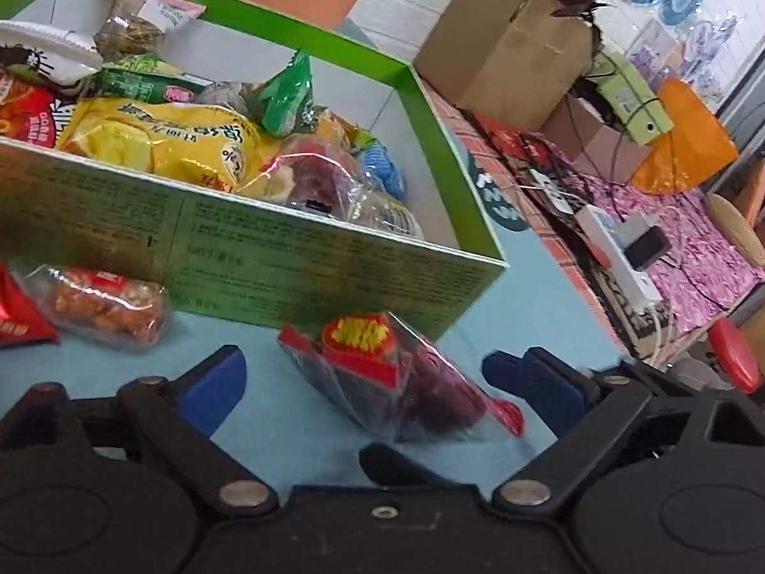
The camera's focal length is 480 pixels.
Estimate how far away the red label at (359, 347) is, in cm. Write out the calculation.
Real size ≈ 2.2 cm
Endpoints: (357, 315), (361, 375)
Apparent size = √((361 − 357)² + (375 − 315)²) = 60 px
Distance = focal length × real size ÷ apparent size = 480 × 2.2 ÷ 60 = 17.6 cm
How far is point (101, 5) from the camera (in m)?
0.24
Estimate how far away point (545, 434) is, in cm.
23.7
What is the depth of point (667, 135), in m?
0.99
